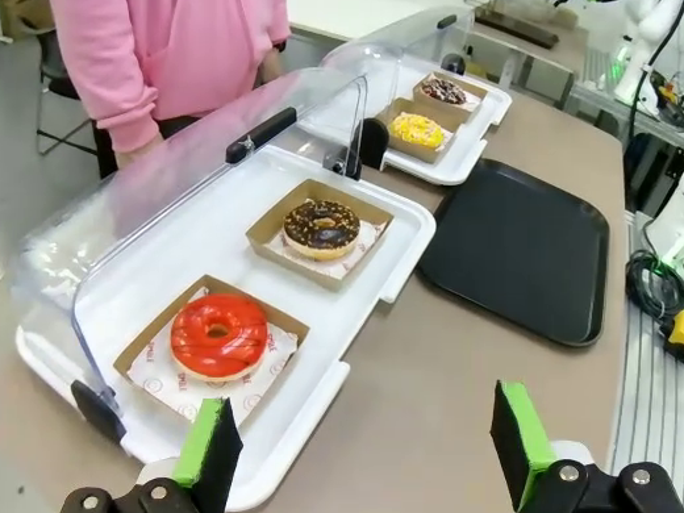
additional distance the surface at [5, 244] beyond the surface at [343, 97] - 1.07 meters.
the surface at [57, 408] vs the surface at [433, 133] closest - The surface at [57, 408].
farther from camera (the surface at [370, 326] vs the surface at [162, 349]) - The surface at [370, 326].
the surface at [151, 404] distance from lens - 0.40 meters.
